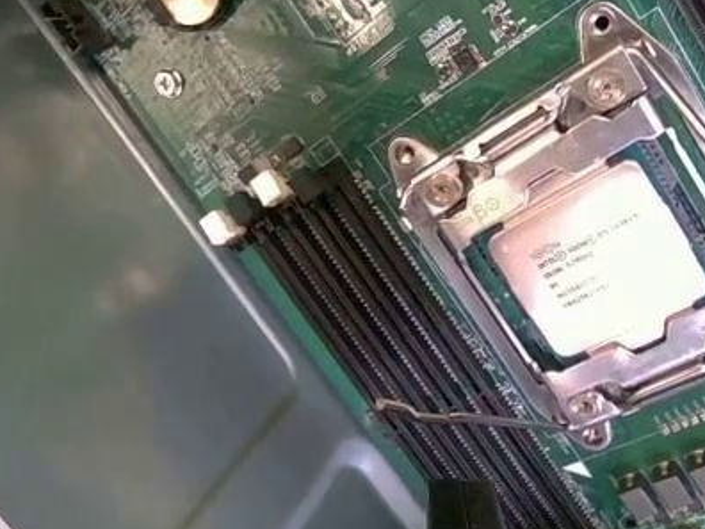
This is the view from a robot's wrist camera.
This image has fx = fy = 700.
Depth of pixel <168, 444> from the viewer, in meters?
It's roughly 0.166 m from the lens.
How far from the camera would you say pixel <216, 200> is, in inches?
Maybe 8.2 in.
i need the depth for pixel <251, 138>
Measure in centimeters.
It's about 19.7 cm away.
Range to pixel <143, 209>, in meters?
Somewhere near 0.198 m.
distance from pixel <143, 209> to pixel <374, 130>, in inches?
2.7 in or so.
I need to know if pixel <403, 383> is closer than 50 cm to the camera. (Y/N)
Y
